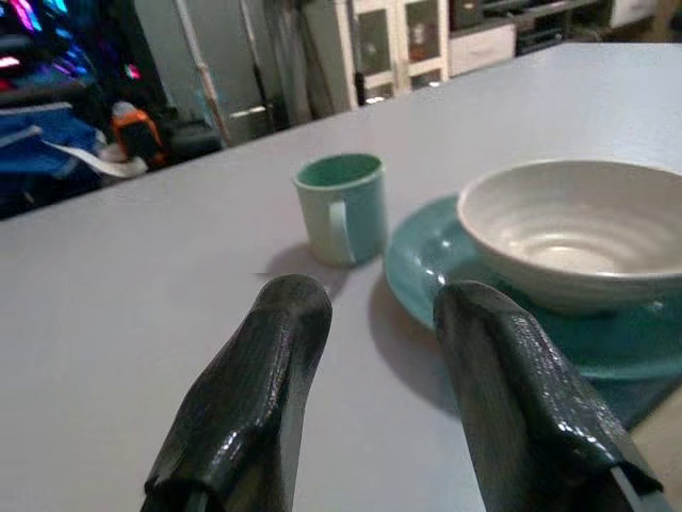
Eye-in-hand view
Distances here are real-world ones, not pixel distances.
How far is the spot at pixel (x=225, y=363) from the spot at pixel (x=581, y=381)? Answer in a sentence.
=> The estimated distance from the spot at pixel (x=581, y=381) to the spot at pixel (x=225, y=363) is 0.054m.
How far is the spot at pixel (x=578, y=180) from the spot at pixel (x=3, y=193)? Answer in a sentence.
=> The estimated distance from the spot at pixel (x=3, y=193) to the spot at pixel (x=578, y=180) is 0.837m.
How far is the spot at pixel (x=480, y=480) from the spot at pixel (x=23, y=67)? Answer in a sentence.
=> The estimated distance from the spot at pixel (x=23, y=67) to the spot at pixel (x=480, y=480) is 1.395m.
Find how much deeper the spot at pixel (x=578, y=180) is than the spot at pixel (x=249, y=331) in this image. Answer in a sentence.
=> Measured from the camera, the spot at pixel (x=578, y=180) sits behind the spot at pixel (x=249, y=331) by 0.257m.
